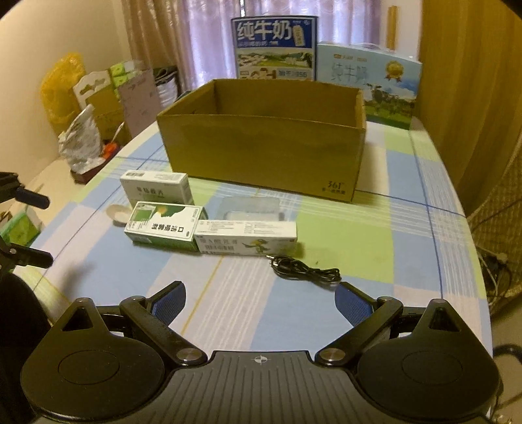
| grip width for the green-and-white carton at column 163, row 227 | 6 centimeters |
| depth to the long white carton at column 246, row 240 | 30 centimeters |
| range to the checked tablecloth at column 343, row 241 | 32 centimeters |
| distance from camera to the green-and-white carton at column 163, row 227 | 32 centimeters |
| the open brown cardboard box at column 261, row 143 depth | 35 centimeters |
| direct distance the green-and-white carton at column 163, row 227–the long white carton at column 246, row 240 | 12 centimeters |
